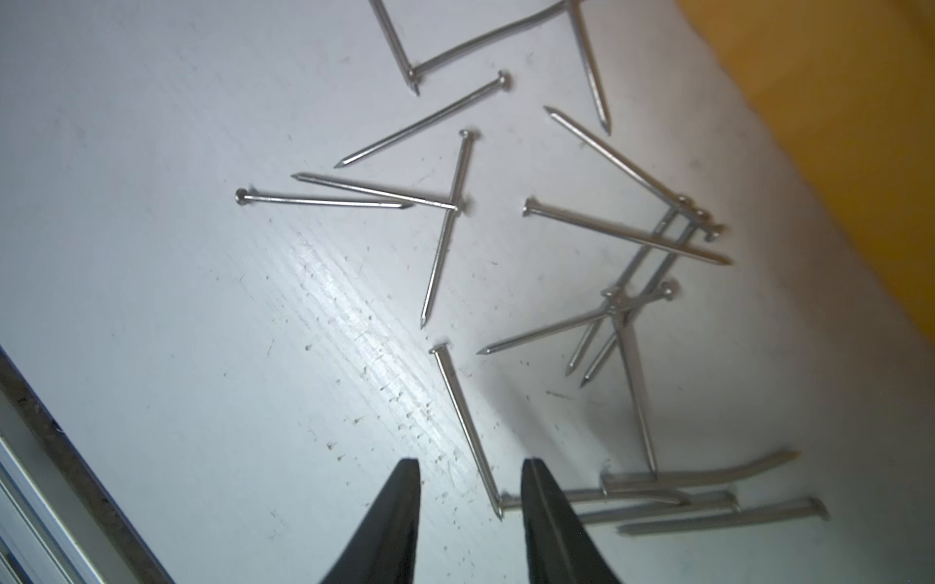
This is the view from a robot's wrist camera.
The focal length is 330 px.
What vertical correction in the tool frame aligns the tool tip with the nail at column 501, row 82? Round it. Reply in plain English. To line the gripper up with the nail at column 501, row 82 in its own frame, it must move 10 cm up.
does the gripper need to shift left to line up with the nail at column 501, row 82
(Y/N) N
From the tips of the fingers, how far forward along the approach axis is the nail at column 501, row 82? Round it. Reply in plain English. The forward offset of the nail at column 501, row 82 from the gripper's fingertips along the gripper's axis is 8 cm.
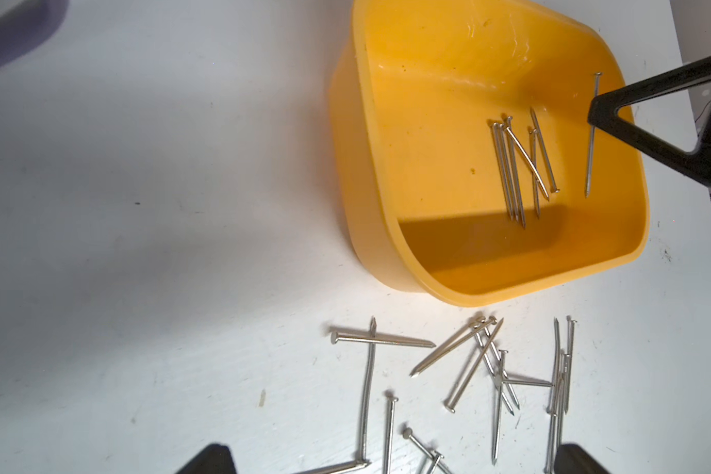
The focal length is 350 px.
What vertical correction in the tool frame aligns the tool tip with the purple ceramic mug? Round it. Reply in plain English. To line the gripper up with the purple ceramic mug in its own frame, it must move 10 cm up.
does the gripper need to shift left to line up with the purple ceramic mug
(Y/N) Y
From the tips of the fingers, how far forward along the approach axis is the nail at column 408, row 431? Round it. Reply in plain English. The forward offset of the nail at column 408, row 431 from the gripper's fingertips along the gripper's axis is 8 cm.
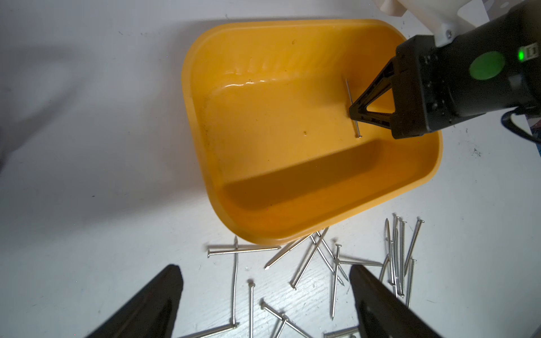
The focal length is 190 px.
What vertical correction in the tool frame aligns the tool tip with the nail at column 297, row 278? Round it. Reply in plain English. To line the gripper up with the nail at column 297, row 278 in its own frame, it must move 10 cm down.
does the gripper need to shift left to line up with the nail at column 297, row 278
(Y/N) N
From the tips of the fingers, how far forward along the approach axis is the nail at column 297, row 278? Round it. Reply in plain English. The forward offset of the nail at column 297, row 278 from the gripper's fingertips along the gripper's axis is 6 cm.
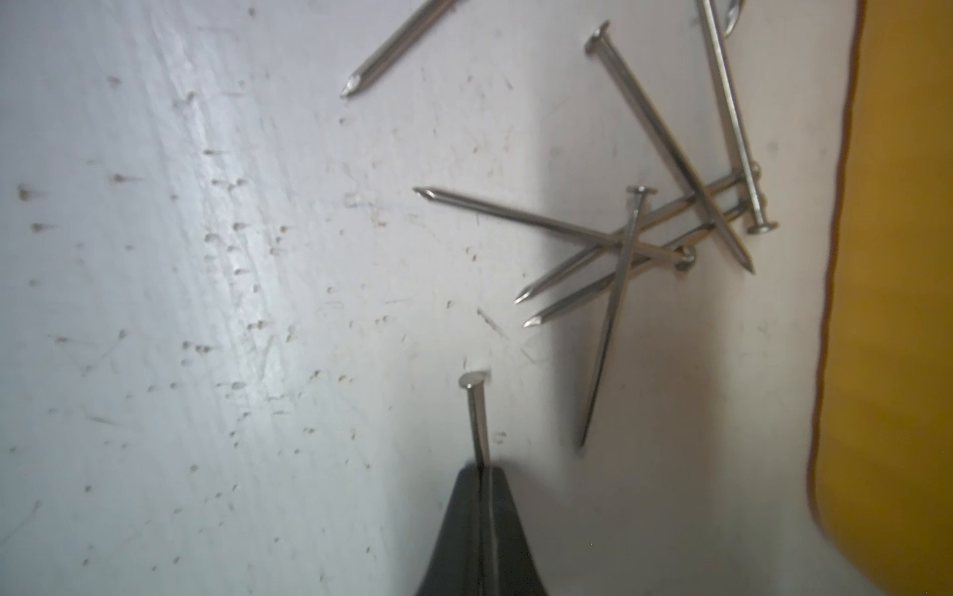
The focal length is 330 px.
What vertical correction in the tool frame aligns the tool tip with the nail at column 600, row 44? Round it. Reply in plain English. To line the gripper up with the nail at column 600, row 44 in its own frame, it must move 10 cm up.
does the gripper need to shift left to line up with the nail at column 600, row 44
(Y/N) N
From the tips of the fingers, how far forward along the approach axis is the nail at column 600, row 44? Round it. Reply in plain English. The forward offset of the nail at column 600, row 44 from the gripper's fingertips along the gripper's axis is 3 cm.
